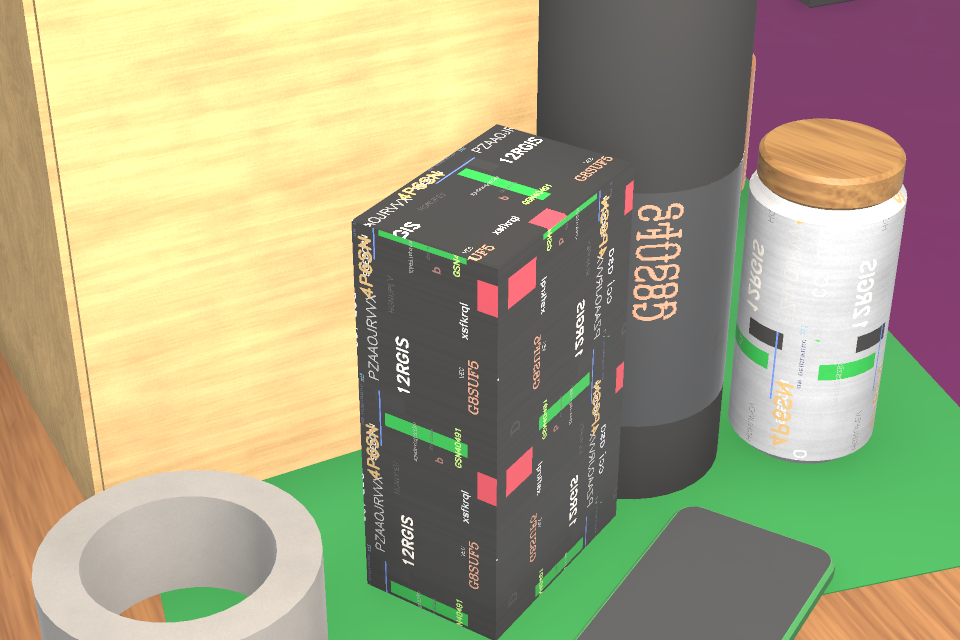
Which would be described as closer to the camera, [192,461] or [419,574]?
[419,574]

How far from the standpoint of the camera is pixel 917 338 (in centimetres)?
237.2

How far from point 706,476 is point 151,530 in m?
0.254

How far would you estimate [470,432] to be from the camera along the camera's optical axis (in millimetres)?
652

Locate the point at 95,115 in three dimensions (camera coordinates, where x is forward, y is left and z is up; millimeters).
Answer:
(665, 148, 79)

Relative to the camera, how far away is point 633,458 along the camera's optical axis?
76.7cm

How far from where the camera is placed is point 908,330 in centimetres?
239.0

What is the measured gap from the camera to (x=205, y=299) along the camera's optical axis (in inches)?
28.72

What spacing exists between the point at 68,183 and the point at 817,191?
30.6 centimetres

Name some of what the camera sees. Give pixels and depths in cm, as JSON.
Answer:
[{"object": "jar", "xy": [816, 288], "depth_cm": 74.6}]

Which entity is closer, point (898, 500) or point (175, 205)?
point (175, 205)

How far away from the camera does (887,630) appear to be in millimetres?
706

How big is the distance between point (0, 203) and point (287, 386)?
0.503ft

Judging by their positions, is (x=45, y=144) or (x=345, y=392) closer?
(x=45, y=144)

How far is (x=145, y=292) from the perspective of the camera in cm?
71.4

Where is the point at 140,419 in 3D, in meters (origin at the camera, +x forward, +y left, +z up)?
(0.742, 0.146, -0.043)

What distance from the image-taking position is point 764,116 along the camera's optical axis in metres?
2.976

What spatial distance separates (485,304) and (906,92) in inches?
101.84
